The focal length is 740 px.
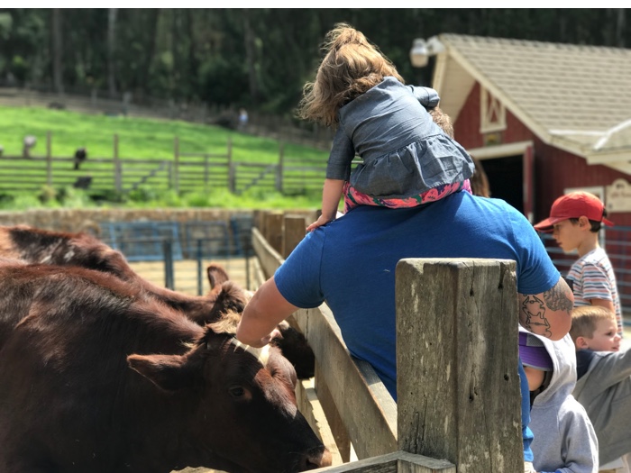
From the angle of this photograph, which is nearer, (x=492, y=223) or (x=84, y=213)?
(x=492, y=223)

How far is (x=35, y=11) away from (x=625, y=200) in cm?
5901

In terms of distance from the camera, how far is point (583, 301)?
378cm

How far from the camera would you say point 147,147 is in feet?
130

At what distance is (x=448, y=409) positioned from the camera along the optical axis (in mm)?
1511

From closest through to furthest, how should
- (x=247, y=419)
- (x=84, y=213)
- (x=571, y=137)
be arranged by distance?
1. (x=247, y=419)
2. (x=571, y=137)
3. (x=84, y=213)

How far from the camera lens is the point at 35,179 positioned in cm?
2869

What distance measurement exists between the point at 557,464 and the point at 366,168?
134cm

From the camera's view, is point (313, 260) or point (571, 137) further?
point (571, 137)

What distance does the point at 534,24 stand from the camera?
50.6m

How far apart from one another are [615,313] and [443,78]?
13830 millimetres

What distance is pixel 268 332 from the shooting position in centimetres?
232

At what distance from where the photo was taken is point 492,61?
649 inches

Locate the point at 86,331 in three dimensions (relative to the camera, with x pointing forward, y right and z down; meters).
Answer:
(3.31, -1.02, 0.42)

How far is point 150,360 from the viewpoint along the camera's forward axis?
2809 mm

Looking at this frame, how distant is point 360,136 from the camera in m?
2.11

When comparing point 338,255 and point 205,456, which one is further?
point 205,456

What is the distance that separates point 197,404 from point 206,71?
56051 mm

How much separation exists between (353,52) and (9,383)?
2165 mm

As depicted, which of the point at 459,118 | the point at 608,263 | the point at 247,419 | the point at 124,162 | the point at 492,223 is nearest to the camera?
the point at 492,223

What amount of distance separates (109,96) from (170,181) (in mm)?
33080

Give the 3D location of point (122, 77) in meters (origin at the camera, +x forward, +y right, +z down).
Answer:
(61.44, -16.06, -13.25)

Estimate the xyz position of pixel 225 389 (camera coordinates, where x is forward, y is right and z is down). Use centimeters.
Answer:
(289, -35, 60)
